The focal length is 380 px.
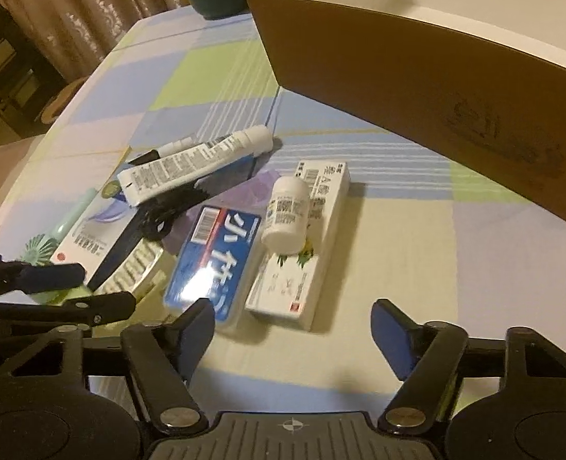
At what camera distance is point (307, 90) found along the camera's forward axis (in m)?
0.373

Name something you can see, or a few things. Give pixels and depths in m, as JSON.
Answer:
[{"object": "floss case", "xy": [216, 259], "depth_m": 0.247}, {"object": "open brown box", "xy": [447, 104], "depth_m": 0.245}]

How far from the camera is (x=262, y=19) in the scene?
327 mm

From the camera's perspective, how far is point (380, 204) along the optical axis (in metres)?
0.285

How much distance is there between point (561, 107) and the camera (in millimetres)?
169

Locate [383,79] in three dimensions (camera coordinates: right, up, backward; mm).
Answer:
(78, 116, -276)

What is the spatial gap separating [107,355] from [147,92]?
486mm

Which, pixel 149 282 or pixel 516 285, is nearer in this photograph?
pixel 516 285

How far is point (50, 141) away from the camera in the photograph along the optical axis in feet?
1.649

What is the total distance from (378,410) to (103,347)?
0.173 m

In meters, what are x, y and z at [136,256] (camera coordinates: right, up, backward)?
(-0.106, -0.020, -0.266)

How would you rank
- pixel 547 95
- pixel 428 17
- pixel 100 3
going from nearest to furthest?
pixel 547 95 → pixel 428 17 → pixel 100 3

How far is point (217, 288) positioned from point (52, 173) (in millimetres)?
357

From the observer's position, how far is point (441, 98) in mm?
245

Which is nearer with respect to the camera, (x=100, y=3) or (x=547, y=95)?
(x=547, y=95)

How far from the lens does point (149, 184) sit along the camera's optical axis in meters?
0.304

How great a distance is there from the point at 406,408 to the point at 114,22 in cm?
200.9

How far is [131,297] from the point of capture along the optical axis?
0.228 meters
